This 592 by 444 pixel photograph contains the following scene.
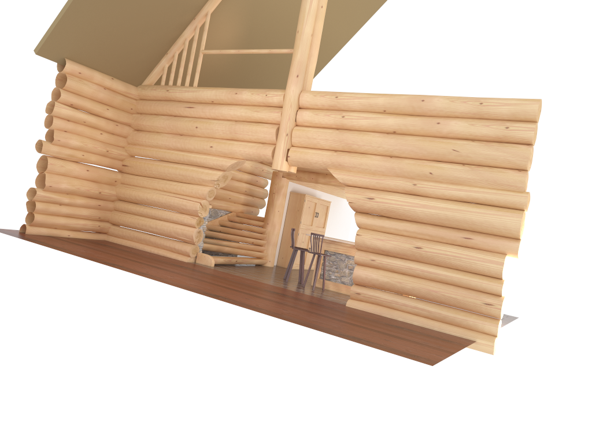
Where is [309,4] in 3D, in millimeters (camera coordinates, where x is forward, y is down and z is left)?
(11658, -4936, -309)

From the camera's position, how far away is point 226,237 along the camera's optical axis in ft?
49.5

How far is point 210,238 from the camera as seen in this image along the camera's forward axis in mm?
15482

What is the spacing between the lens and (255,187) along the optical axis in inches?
664

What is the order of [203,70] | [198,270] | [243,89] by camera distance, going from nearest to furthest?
1. [198,270]
2. [243,89]
3. [203,70]

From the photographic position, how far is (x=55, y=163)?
502 inches

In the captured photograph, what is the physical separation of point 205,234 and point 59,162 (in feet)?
14.0

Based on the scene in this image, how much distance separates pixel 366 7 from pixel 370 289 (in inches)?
432

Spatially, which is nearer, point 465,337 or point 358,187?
point 465,337

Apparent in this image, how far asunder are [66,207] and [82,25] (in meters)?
4.48

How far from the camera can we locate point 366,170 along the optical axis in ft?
35.1

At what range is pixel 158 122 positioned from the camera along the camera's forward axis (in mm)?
13821

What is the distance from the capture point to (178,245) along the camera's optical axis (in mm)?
13080

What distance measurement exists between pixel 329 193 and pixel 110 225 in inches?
308

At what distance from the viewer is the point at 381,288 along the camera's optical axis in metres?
10.3

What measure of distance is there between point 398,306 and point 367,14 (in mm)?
11521

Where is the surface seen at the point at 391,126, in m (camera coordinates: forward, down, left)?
(10.57, -1.96, -1.97)

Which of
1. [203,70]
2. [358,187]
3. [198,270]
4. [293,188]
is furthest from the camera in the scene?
[293,188]

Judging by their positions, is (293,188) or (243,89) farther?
(293,188)

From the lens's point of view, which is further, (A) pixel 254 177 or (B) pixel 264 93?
(A) pixel 254 177

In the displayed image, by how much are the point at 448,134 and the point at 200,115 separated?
642 cm

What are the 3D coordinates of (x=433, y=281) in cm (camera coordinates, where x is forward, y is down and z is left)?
(983, 115, -263)

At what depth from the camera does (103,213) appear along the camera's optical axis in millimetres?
14184
